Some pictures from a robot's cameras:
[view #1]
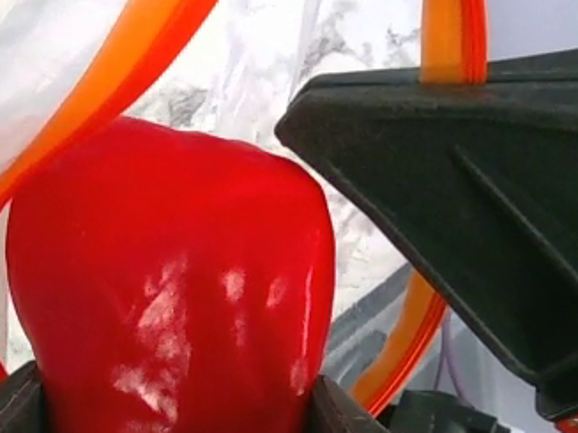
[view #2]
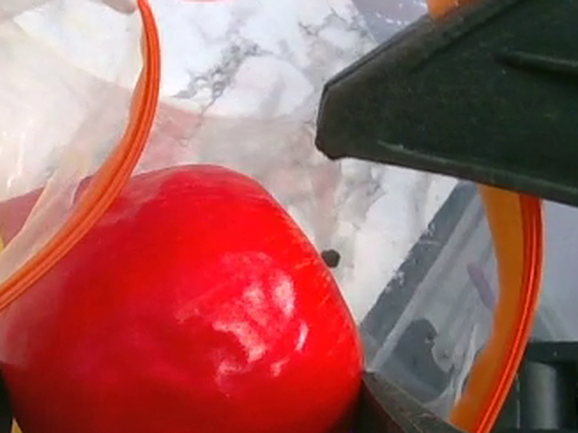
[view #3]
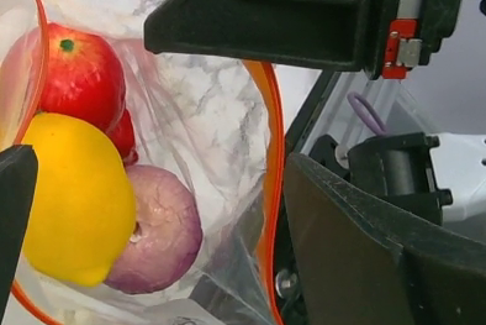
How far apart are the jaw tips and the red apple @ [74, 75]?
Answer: I'd put it at 0.134 m.
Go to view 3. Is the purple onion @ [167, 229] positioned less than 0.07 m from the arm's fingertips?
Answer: no
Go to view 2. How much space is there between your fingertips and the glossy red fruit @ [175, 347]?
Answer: Close to 0.030 m.
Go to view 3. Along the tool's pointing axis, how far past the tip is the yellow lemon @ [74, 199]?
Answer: I'd say 0.028 m.
